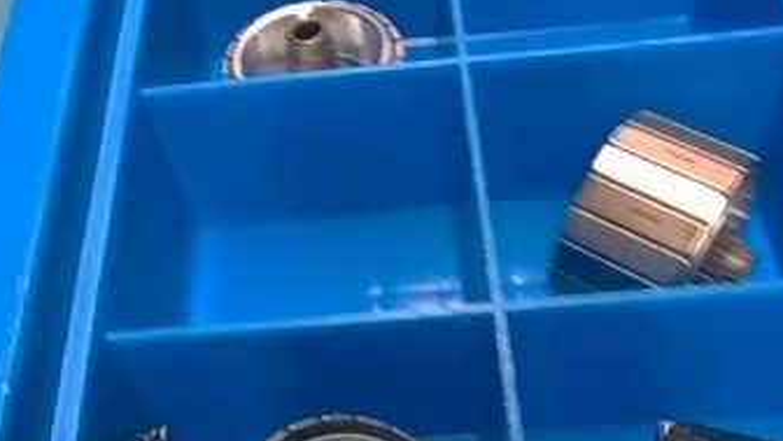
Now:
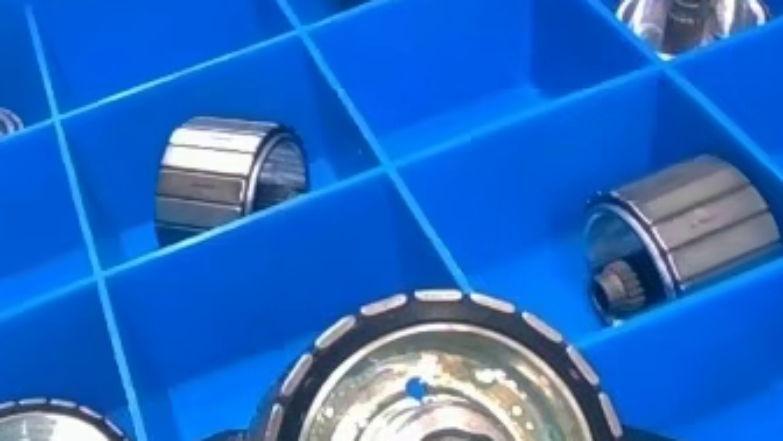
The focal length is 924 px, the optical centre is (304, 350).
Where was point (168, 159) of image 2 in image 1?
[603, 164]
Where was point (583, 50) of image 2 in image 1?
out of view
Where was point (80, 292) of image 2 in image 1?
[468, 321]
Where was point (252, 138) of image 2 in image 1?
[725, 171]
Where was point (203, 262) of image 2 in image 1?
[634, 324]
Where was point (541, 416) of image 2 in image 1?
out of view
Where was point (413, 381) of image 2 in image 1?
out of view
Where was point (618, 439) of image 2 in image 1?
on the gripper
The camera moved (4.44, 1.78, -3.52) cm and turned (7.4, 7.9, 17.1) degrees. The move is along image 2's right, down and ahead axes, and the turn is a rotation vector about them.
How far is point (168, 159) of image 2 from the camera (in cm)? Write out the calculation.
In image 1: (603, 164)
Lens distortion: small
With the camera's turn undone = (603, 164) rotated by (-7.4, -7.9, -17.1) degrees = (418, 231)
Shift in x = 418 − 168 = 250 px
Pixels from centre = 418 − 304 = 114 px
Depth = (focal length × move right − pixels from centre × move ahead) / shift = (924 × 4.44 − 114 × (-3.52)) / 250 = (4102.56 − (-401.28)) / 250 = 4503.84 / 250 = 18.0 cm
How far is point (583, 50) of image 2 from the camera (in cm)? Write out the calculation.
In image 1: out of view, so can't triangulate
Estimated depth ≈ 19.4 cm
